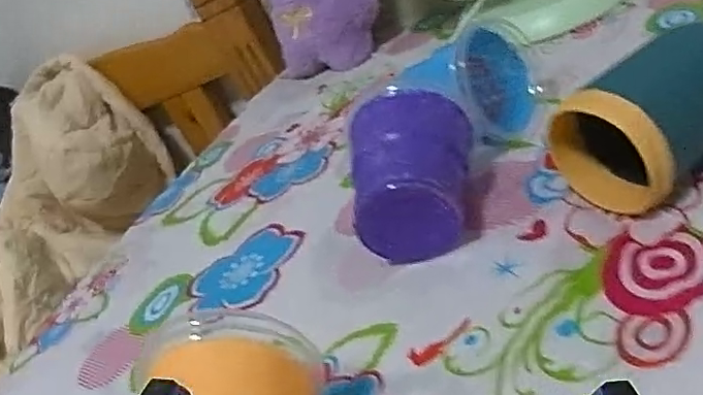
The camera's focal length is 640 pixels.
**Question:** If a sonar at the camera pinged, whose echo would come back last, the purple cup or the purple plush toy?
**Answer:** the purple plush toy

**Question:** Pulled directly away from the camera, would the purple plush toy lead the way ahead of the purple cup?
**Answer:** yes

